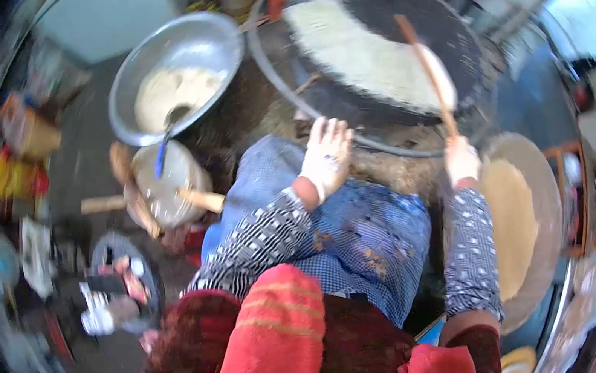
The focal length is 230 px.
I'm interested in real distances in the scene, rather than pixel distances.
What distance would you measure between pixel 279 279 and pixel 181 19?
1051mm

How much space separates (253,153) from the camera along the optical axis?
21.22 inches

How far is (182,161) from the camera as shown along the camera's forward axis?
2.001 ft

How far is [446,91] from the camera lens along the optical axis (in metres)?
0.429

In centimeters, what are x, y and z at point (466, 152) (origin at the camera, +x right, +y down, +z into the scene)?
(35.9, -7.7, 39.5)

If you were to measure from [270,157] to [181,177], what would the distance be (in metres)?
0.306

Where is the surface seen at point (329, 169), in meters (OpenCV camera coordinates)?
(0.057, -0.031, 0.426)

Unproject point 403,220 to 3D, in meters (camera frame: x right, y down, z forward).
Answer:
(0.278, 0.088, 0.561)

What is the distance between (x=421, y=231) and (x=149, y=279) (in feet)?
2.380

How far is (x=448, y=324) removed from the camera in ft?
0.782

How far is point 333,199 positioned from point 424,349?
0.396 metres

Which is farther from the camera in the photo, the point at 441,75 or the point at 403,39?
the point at 403,39

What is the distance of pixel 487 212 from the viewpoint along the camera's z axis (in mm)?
316

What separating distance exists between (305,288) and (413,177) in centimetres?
92.4

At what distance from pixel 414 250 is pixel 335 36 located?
1.875 feet

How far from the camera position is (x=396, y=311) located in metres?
0.406

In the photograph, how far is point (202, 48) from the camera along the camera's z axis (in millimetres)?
753

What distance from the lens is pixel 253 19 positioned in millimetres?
535

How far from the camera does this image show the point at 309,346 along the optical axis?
0.165m
